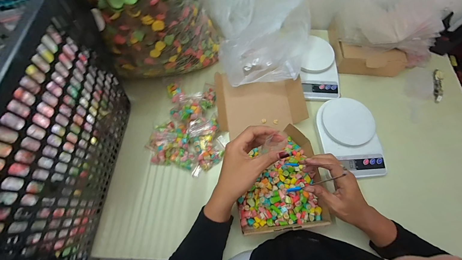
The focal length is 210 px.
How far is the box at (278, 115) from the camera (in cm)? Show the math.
Edge pixels: (254, 82), (286, 230)
Real span ≈ 32.6 cm
Span in the image = sqrt((286 - 254)^2 + (230 - 82)^2) = 151 px
Distance from the camera = focal length * real span / span in the image = 210 * 32.6 / 151 = 45.3 cm
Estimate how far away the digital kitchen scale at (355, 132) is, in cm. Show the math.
Edge pixels: (356, 100), (356, 177)
Real span ≈ 17.1 cm
Span in the image = 177 - 100 = 77 px
Distance from the camera = focal length * real span / span in the image = 210 * 17.1 / 77 = 46.6 cm
